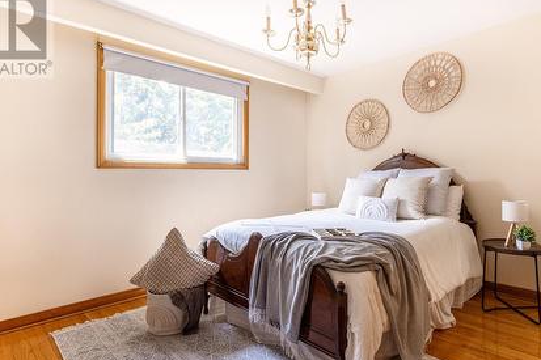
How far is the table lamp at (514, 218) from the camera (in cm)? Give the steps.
Opposite edges: (511, 200), (511, 246)
True span ≈ 37.6 cm
Span in pixels = 246 - 200 = 46 px
Focal length ≈ 330 px
Depth = focal length × true span / span in pixels = 330 × 37.6 / 46 = 269.7 cm
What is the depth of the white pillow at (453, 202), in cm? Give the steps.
Opposite edges: (457, 185), (452, 219)
True span ≈ 33.4 cm
Span in pixels = √((457 - 452)² + (219 - 185)²) = 34 px
Depth = focal length × true span / span in pixels = 330 × 33.4 / 34 = 324.2 cm
